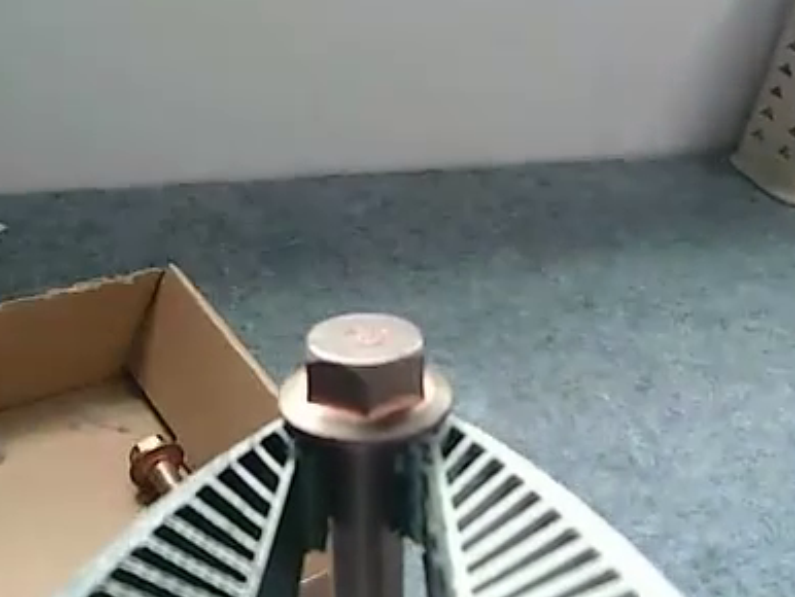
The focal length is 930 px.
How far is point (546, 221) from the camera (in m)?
0.558
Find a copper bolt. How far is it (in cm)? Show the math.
Pixel: (157, 462)
Opposite edges: (129, 479), (181, 453)
Span in the image = √((181 − 129)² + (479 − 453)²) = 58 px
Actual span ≈ 2.0 cm
Distance = focal length × actual span / span in the image = 930 × 2.0 / 58 = 32.1 cm
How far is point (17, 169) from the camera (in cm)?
47.4
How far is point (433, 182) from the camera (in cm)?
57.2
